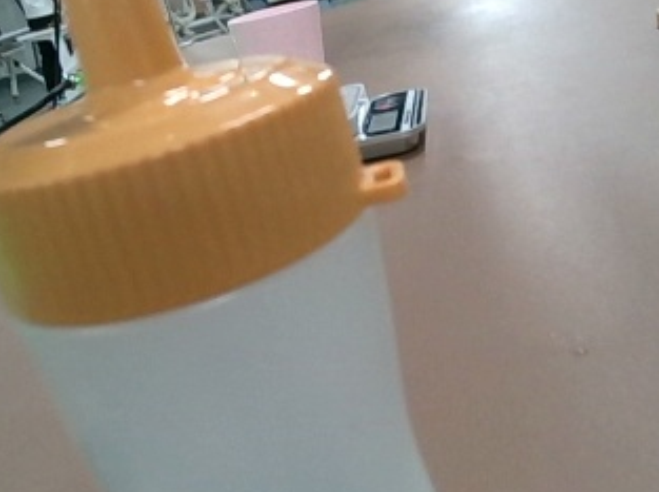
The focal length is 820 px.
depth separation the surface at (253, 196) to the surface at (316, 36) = 57.2 centimeters
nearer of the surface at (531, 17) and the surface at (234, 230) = the surface at (234, 230)
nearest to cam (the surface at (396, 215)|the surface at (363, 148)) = the surface at (396, 215)
